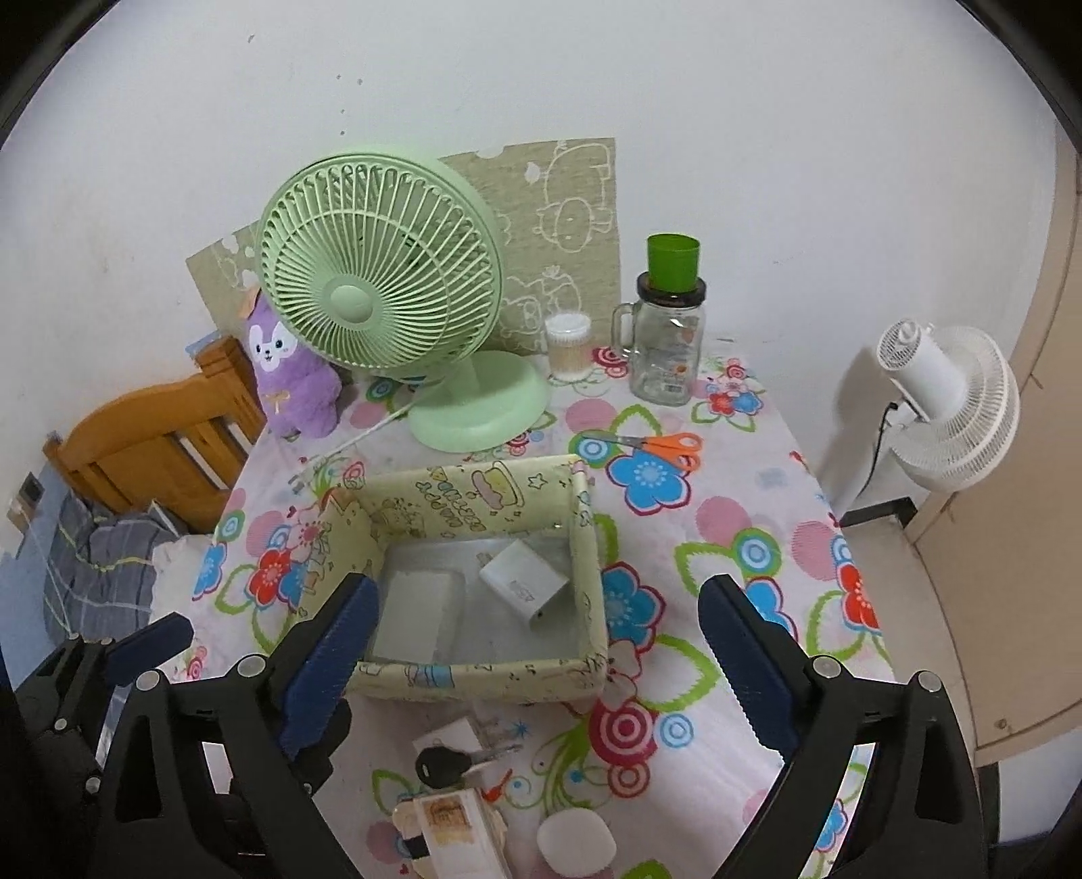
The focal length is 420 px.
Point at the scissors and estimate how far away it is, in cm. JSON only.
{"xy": [677, 449], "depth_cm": 41.3}
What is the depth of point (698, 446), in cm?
41.3
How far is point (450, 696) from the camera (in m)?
0.24
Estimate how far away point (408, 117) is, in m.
0.32
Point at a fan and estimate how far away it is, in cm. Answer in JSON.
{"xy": [381, 266], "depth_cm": 24.6}
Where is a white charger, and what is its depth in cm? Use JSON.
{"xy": [516, 575], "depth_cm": 30.5}
